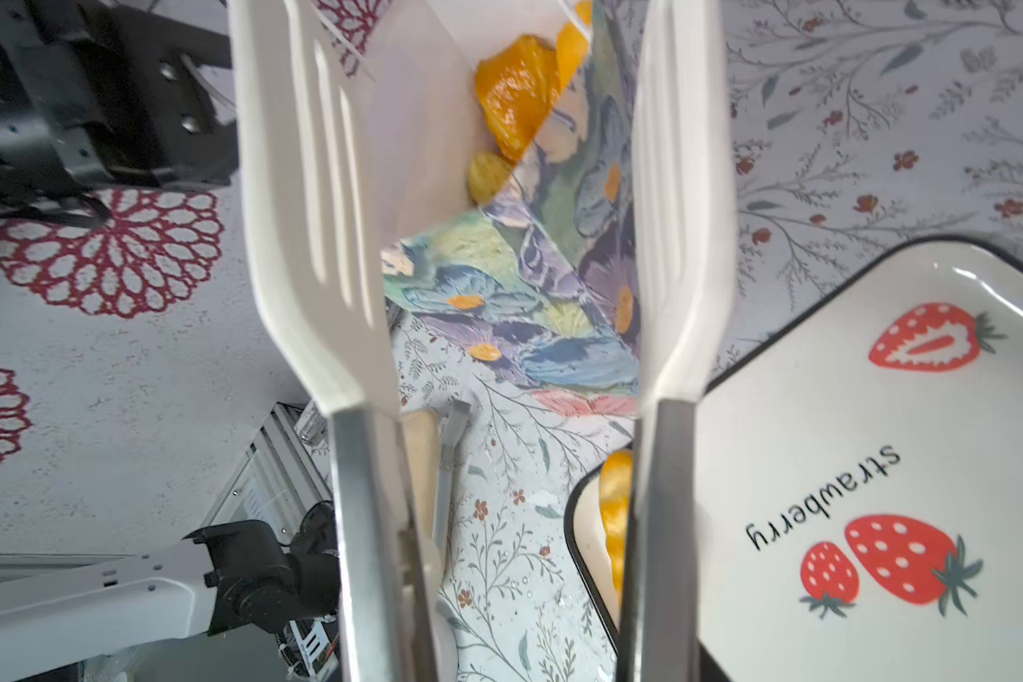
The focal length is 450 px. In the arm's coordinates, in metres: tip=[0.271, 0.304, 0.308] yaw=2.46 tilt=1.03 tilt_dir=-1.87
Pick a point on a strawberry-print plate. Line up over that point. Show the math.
Strawberry-print plate: pixel (935, 521)
Going straight down, the gripper lands at: (524, 630)
Error right in the image ≈ 0.123 m
Error up in the image ≈ 0.047 m
Image right, in the arm's axes = (cos(yaw), sin(yaw)) = (cos(2.46), sin(2.46)) = (-0.777, 0.630)
Image up, in the arm's axes = (-sin(yaw), cos(yaw)) = (-0.630, -0.777)
Move = error right * image right + error up * image up = 0.123 * (-0.777, 0.630) + 0.047 * (-0.630, -0.777) = (-0.125, 0.041) m
Target = tip + move = (0.271, 0.304) + (-0.125, 0.041) = (0.146, 0.345) m
Distance to move = sqrt((-0.125)^2 + 0.041^2) = 0.132 m
Lined up already (within 0.02 m)? 0.132 >= 0.02, so no
